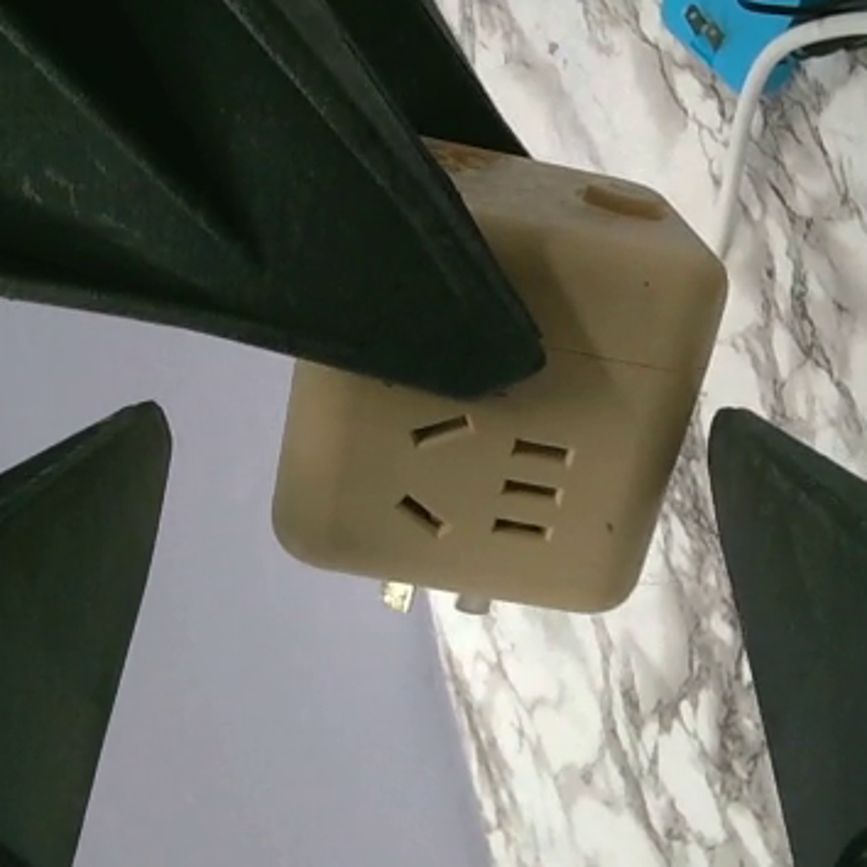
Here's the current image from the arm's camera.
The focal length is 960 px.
Would a small move of the gripper to the camera's left take it farther from the blue plug adapter?
=> yes
To slide the blue plug adapter to the nearest side edge of the photo, which way should it move, right or left?
=> right
